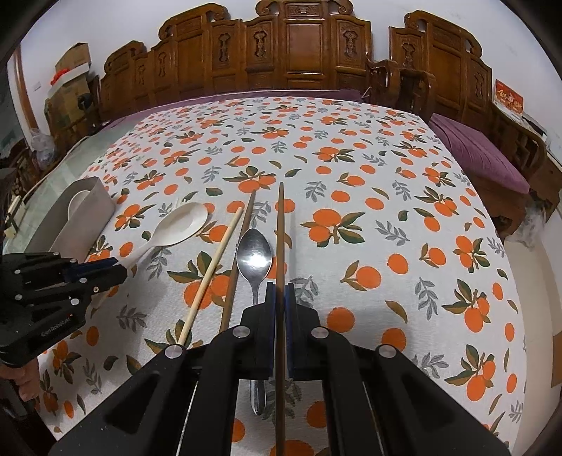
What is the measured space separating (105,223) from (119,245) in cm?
6.4

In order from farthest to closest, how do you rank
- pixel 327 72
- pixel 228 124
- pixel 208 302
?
pixel 327 72 > pixel 228 124 > pixel 208 302

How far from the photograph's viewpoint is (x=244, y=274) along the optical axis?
0.17 m

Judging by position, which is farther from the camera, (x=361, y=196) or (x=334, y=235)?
(x=361, y=196)

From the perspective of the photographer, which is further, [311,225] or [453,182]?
[453,182]

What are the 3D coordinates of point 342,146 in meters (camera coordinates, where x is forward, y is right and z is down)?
(0.302, 0.097, -0.139)

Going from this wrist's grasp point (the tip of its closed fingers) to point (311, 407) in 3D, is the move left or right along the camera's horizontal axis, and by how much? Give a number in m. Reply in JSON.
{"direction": "right", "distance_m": 0.020}

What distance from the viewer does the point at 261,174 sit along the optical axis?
26.2 cm

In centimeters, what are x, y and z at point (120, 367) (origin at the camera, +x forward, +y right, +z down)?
(12.0, -13.5, 11.0)

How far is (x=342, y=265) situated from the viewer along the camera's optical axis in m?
0.17

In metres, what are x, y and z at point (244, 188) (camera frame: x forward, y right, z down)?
(0.246, -0.041, -0.056)

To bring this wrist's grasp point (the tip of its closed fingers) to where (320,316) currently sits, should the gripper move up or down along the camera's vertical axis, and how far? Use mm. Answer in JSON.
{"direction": "down", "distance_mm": 22}

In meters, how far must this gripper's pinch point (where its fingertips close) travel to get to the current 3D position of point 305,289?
0.04

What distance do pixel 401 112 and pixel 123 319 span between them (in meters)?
0.68

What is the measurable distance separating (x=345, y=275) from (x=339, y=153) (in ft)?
0.64

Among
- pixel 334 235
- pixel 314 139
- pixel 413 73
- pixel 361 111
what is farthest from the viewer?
pixel 413 73

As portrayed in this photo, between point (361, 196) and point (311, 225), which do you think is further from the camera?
point (361, 196)

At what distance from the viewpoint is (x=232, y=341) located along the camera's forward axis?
7.4 cm

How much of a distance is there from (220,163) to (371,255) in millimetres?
233

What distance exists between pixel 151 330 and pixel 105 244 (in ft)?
0.48

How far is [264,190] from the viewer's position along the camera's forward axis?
242 mm

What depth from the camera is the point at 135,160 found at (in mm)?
339

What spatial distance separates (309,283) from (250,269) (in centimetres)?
4.9

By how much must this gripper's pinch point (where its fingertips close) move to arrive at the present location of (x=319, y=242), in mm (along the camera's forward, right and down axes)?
(62, 34, -31)

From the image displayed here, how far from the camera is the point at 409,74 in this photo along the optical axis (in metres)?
0.49

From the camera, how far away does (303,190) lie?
237mm

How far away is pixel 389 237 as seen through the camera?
0.623 ft
